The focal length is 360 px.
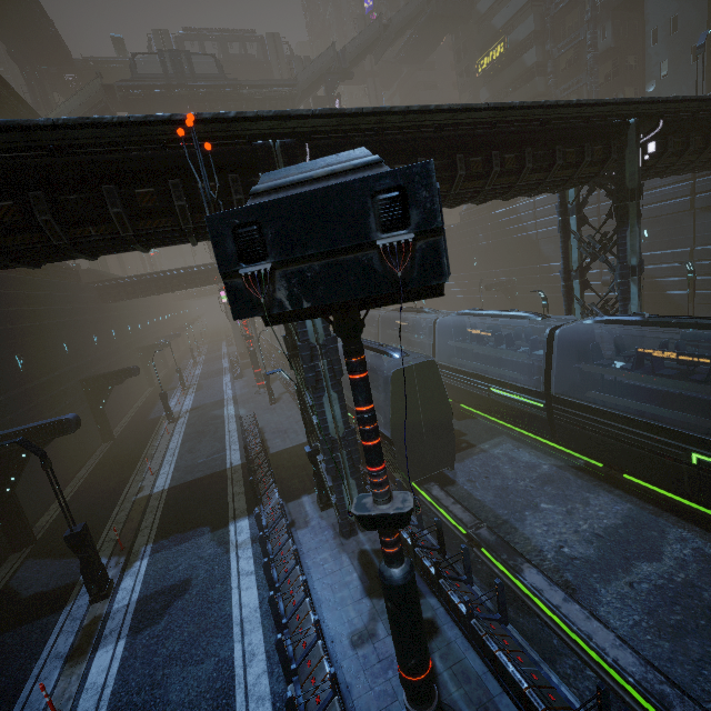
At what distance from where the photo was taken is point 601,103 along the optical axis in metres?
11.4

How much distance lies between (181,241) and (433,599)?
11.8 metres

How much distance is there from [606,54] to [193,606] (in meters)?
55.4

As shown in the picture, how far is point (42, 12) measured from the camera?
1521 inches

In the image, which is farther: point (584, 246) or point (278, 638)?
point (584, 246)

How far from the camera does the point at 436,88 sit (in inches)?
2474

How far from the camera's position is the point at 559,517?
12391mm

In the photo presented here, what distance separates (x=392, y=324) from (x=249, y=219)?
81.0 feet

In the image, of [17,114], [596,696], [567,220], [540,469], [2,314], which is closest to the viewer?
[596,696]

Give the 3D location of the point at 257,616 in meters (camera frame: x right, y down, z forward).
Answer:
(-2.65, 7.02, 9.59)

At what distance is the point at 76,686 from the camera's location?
340 inches

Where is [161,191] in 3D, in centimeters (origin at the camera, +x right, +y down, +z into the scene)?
(-449, -379, 823)

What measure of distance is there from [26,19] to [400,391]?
58182 millimetres

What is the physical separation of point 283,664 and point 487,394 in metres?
14.3

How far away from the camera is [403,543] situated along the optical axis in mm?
10586

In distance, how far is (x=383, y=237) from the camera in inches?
151

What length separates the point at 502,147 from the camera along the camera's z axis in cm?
1130

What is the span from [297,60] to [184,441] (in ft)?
158

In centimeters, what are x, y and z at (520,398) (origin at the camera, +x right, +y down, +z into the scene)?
(747, 194, 1609)

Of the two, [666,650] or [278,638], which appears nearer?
[278,638]

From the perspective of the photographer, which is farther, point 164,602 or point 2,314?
point 2,314

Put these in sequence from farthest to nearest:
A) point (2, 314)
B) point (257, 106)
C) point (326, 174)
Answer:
point (257, 106), point (2, 314), point (326, 174)

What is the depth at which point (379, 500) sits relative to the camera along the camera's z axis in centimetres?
508
